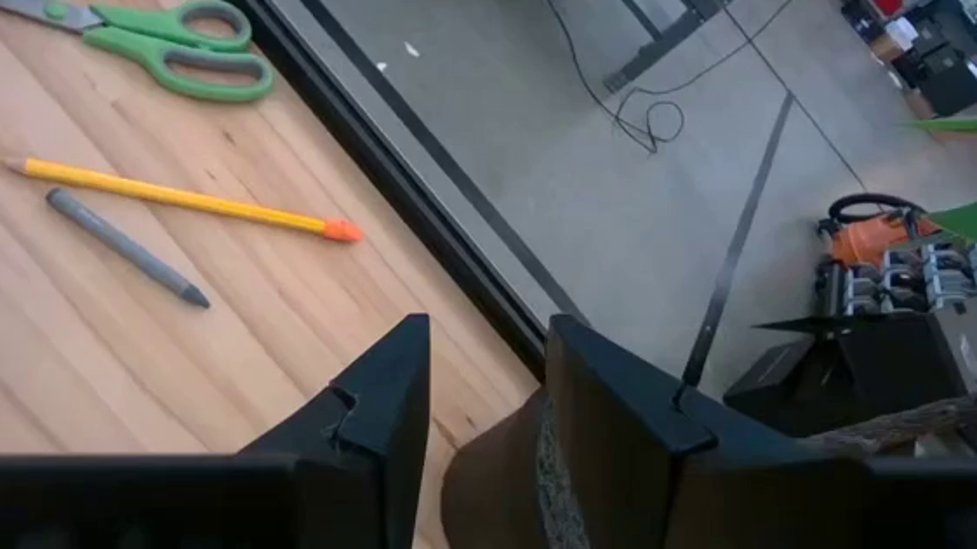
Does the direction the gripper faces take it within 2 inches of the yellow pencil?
No

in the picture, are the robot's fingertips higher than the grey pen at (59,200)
No

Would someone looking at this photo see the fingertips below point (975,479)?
No

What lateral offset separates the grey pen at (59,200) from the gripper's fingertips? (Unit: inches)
7 inches left

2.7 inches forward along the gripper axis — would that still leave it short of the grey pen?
Yes

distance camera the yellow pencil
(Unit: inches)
13 inches

